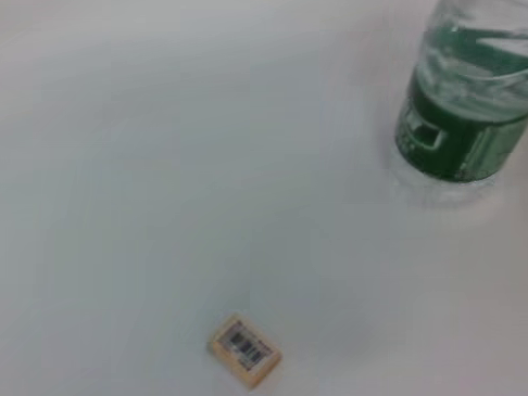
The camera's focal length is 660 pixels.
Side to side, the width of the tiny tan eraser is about 3.1 cm.
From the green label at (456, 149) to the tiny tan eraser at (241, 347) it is 14.1 cm.
